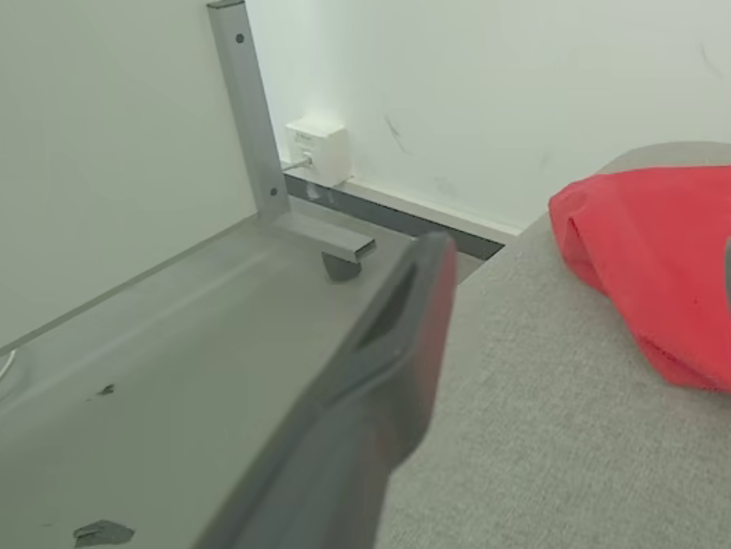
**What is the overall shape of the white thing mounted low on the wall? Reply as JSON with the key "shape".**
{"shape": "box-like"}

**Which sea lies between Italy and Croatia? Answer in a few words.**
The Adriatic Sea

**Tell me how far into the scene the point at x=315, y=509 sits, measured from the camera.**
71 millimeters

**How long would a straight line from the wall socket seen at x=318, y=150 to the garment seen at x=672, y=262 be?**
832 millimeters

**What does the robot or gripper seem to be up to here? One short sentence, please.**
It may be about to handle the red fabric, though the photo doesn't make the task certain.

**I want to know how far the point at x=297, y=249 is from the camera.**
1065 millimeters

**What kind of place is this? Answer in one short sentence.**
It looks like the corner of a room, with a white wall and a grey upholstered surface beside a panel on a metal frame.

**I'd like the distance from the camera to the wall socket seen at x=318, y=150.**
1085 millimeters

